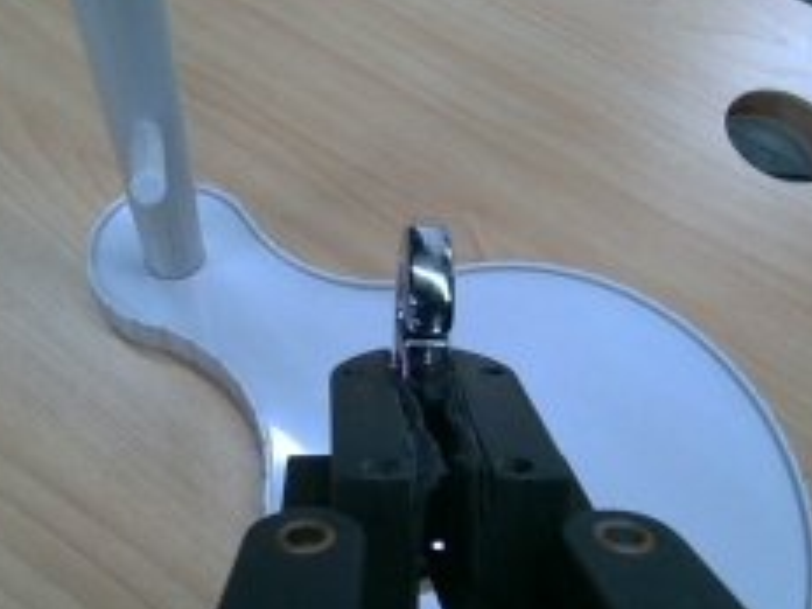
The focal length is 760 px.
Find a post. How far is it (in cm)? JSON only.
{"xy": [127, 110], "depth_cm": 18.3}
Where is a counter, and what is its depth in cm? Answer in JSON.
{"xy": [782, 134], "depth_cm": 32.9}
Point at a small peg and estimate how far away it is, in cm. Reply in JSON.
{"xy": [148, 180], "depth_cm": 20.3}
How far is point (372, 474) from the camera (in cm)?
8.0
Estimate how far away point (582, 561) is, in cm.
6.9
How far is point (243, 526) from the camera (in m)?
0.234
